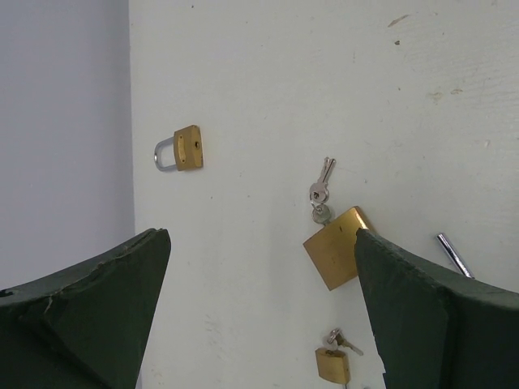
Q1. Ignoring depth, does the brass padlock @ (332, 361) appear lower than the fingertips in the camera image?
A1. yes

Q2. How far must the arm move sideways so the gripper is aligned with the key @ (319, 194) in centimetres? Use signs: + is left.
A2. -6

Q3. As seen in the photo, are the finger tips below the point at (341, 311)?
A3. no

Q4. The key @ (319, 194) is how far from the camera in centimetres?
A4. 30

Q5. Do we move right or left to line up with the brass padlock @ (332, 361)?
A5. right

